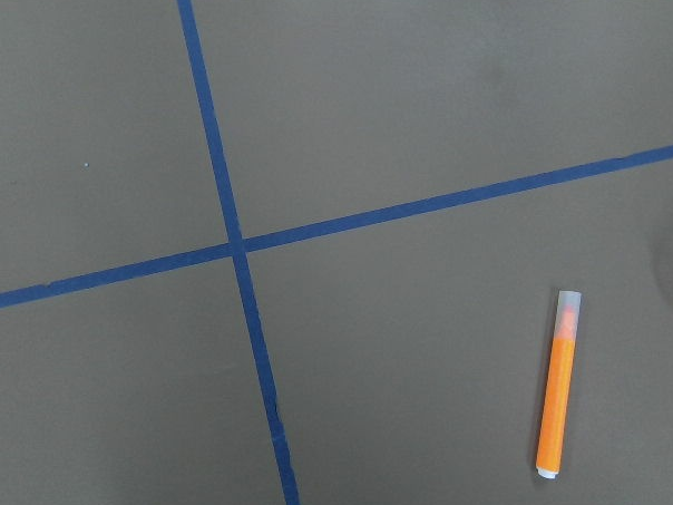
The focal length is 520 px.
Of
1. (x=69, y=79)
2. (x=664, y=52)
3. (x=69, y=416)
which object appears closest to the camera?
(x=69, y=416)

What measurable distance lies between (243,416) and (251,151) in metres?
0.19

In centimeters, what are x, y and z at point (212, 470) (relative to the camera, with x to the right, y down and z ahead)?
(-8.7, 15.3, 36.3)

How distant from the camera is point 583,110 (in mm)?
408

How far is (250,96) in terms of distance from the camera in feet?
1.29

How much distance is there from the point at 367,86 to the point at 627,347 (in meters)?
0.28

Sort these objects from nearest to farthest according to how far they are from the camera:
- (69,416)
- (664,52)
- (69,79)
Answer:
(69,416) → (69,79) → (664,52)

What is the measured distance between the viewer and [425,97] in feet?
1.32

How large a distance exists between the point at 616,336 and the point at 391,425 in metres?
0.18

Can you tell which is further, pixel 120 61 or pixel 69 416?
pixel 120 61

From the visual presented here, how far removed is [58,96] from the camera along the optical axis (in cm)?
38.3

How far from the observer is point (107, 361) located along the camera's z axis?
366 mm

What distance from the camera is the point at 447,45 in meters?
0.41

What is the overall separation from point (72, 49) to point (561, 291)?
16.06 inches

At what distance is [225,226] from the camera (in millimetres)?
381

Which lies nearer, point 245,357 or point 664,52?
point 245,357

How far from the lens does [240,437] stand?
14.41 inches

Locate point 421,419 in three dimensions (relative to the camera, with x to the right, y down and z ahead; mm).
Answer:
(62, 122, 375)

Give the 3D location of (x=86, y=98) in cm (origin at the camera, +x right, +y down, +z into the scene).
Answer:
(-18.5, -11.4, 38.4)

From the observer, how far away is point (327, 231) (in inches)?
15.16

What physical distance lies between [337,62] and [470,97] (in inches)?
4.23

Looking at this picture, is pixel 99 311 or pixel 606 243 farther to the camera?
pixel 606 243

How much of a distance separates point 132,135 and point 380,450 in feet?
0.96
